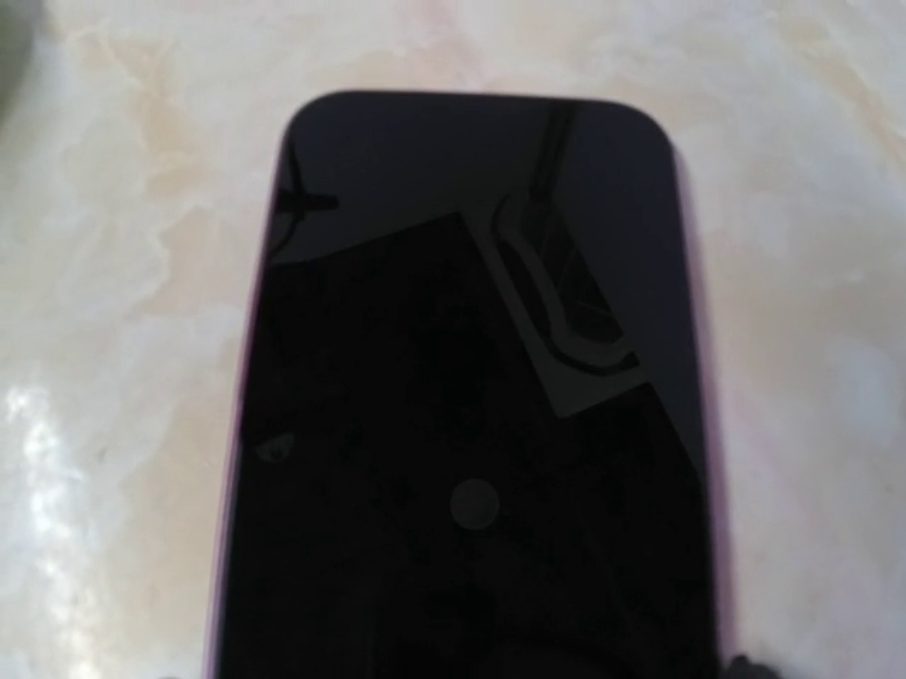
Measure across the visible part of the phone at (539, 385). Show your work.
Physical span ≈ 7.1 cm
Endpoints: (244, 385), (701, 385)
Apparent span = 701 - 244 = 457 px
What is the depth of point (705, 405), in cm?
11.4
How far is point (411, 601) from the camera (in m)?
0.095
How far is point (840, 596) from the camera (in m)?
0.101
